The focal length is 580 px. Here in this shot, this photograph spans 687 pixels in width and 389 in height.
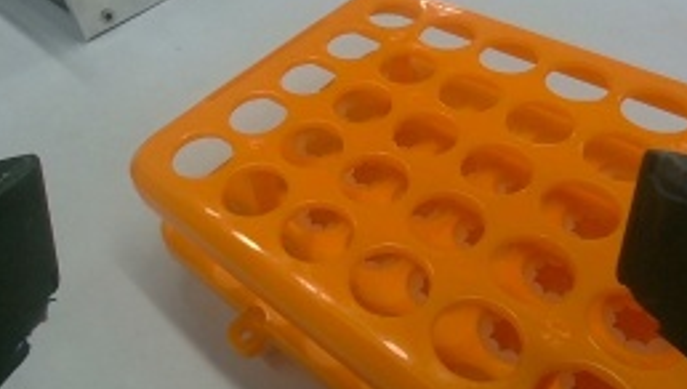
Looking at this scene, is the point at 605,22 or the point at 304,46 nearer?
the point at 304,46

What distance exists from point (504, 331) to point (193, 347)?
0.096 metres

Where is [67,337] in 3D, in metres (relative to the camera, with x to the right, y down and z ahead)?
(-0.089, 0.046, 0.181)

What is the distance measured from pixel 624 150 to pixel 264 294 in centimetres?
10.0

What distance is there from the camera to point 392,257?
13.9 centimetres

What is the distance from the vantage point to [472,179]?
156 millimetres

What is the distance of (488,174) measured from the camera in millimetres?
157

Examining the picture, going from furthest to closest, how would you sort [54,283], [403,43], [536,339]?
[403,43] → [536,339] → [54,283]

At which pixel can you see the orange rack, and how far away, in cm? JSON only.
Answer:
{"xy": [475, 190], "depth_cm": 14.7}

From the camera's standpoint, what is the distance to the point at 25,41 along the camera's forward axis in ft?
0.991

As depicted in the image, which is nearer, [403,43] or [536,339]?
[536,339]

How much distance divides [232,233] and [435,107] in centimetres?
6.9

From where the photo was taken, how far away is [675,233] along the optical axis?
0.080m

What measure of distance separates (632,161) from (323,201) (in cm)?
8.0

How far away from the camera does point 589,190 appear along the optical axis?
146mm

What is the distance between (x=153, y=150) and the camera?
0.165m

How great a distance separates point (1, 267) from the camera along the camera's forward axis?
0.231 feet

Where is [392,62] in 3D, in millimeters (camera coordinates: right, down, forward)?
(16, -43, 190)
